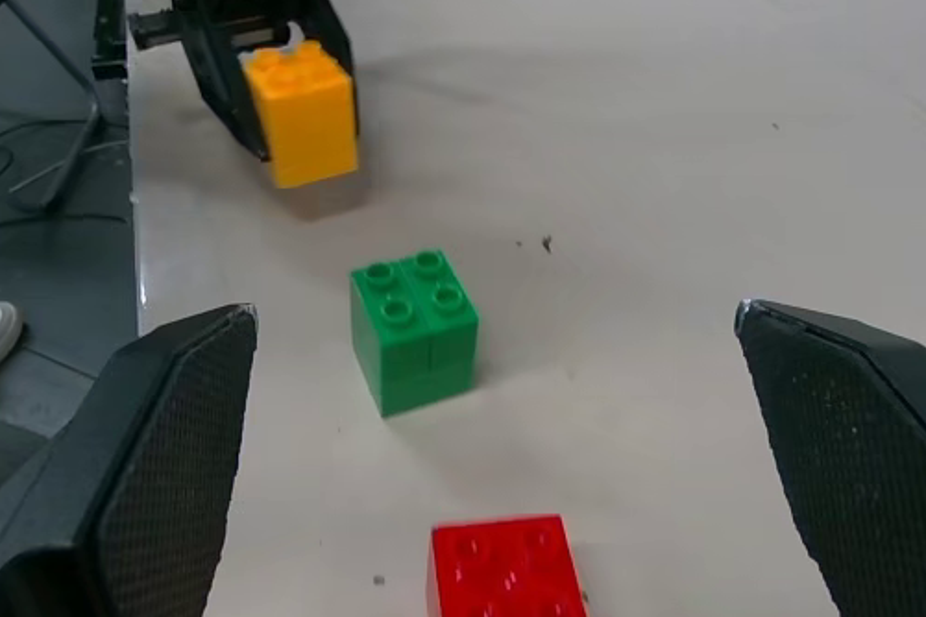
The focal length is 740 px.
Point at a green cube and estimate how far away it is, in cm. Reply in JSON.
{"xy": [416, 326], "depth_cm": 20.6}
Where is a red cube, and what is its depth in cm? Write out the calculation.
Position in the image: (509, 599)
Endpoints: (432, 615), (581, 600)
Apparent size = sqrt((581 - 432)**2 + (615 - 600)**2) = 150 px
Physical size ~ 3.1 cm
Depth = focal length * physical size / apparent size = 740 * 3.1 / 150 = 15.3 cm
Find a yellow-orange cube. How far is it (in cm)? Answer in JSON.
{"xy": [304, 111], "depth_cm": 25.2}
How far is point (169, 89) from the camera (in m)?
0.35
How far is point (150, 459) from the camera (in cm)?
6.6
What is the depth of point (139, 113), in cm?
33.8
